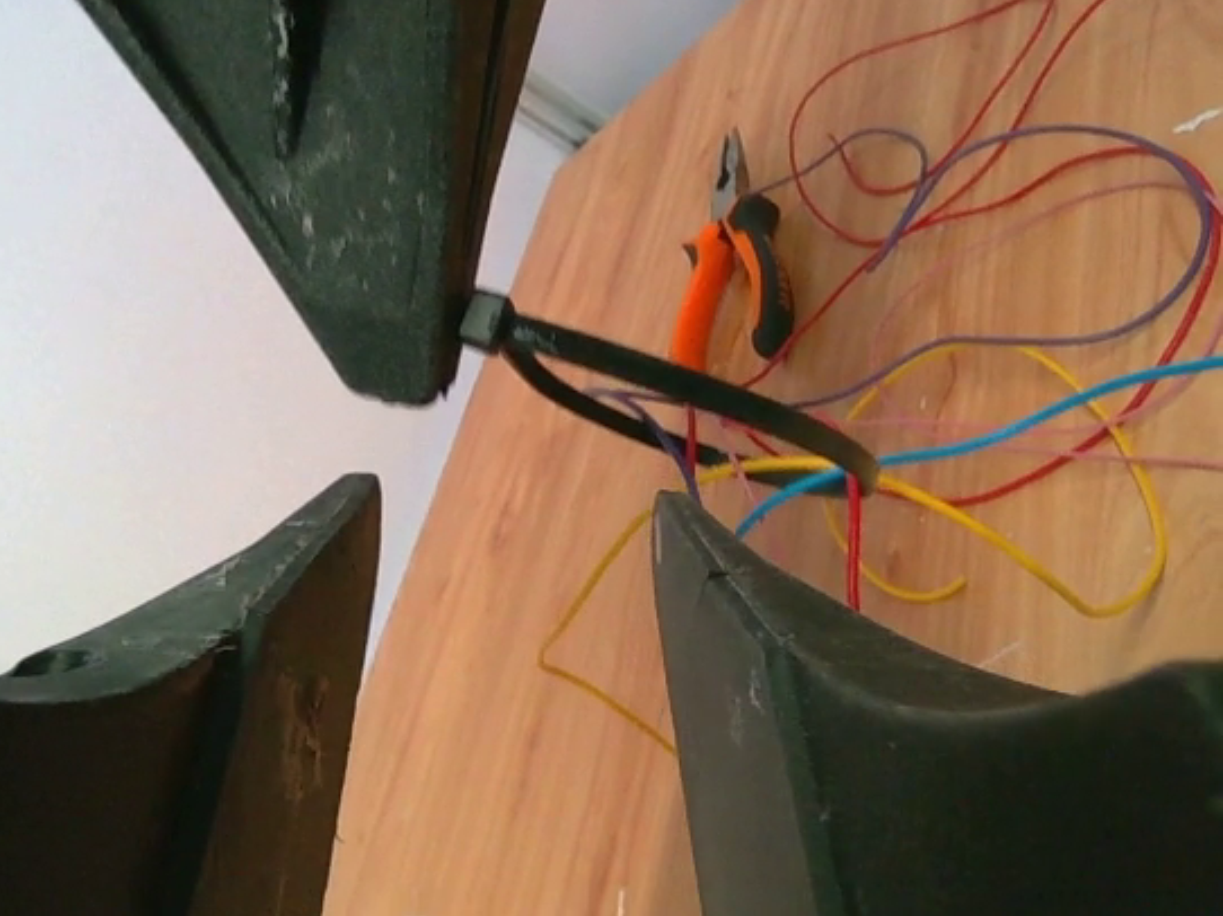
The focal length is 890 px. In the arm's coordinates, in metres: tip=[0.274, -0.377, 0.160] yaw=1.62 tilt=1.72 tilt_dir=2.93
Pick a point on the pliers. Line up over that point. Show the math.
Pliers: pixel (738, 231)
Going straight down, the gripper lands at: (1064, 770)
Gap right in the picture: about 0.003 m
Gap up in the picture: about 0.252 m
Picture right, in the arm's axes = (cos(yaw), sin(yaw)) = (cos(1.62), sin(1.62)) = (-0.049, 0.999)
Picture up, in the arm's axes = (-sin(yaw), cos(yaw)) = (-0.999, -0.049)
Move = gap right * picture right + gap up * picture up = 0.003 * (-0.049, 0.999) + 0.252 * (-0.999, -0.049) = (-0.252, -0.009) m
Target = tip + move = (0.274, -0.377) + (-0.252, -0.009) = (0.022, -0.386) m
Length of the move = sqrt((-0.252)^2 + (-0.009)^2) = 0.252 m
Already lined up (within 0.02 m)? 0.252 >= 0.02, so no
